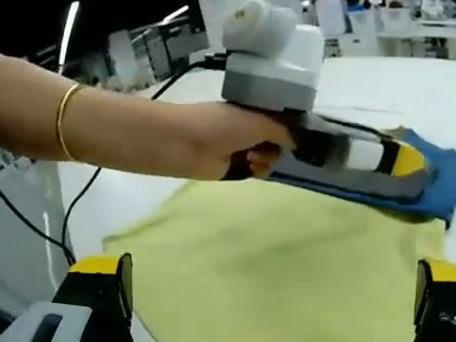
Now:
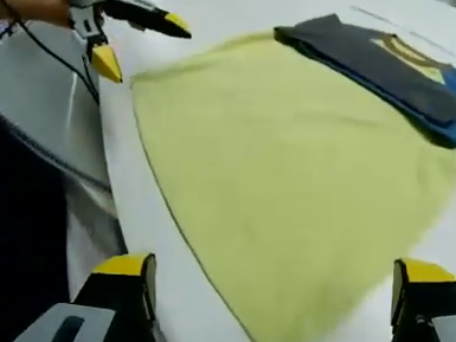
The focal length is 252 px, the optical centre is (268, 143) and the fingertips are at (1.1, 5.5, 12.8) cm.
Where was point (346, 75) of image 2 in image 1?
[306, 187]
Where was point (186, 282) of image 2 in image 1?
out of view
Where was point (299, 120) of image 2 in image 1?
[275, 254]
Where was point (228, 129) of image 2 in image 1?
[212, 283]
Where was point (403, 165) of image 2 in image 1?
[385, 261]
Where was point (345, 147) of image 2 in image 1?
[327, 267]
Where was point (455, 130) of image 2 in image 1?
[428, 199]
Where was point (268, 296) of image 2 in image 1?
out of view
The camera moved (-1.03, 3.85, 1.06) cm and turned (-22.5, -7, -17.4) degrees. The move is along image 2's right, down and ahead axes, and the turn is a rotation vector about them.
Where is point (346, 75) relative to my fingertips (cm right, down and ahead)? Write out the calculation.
Same point in image 1: (306, 187)
Lens distortion: too large to triangulate
Depth by eye ≈ 29.4 cm
Right of the camera ≈ 9.7 cm
Down from the camera ≈ -8.5 cm
From the fingertips = (right, down, depth) - fingertips = (9.7, -8.5, 29.4) - (1.1, 5.5, 12.8) = (8.6, -14.0, 16.6) cm
Between the fingers? no
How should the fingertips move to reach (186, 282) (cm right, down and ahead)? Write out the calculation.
Same point in image 1: out of view, so can't triangulate
Depth by eye ≈ 14.3 cm
Right of the camera ≈ -5.5 cm
Down from the camera ≈ 9.2 cm
From the fingertips = (right, down, depth) - fingertips = (-5.5, 9.2, 14.3) - (1.1, 5.5, 12.8) = (-6.6, 3.7, 1.5) cm
Between the fingers? no
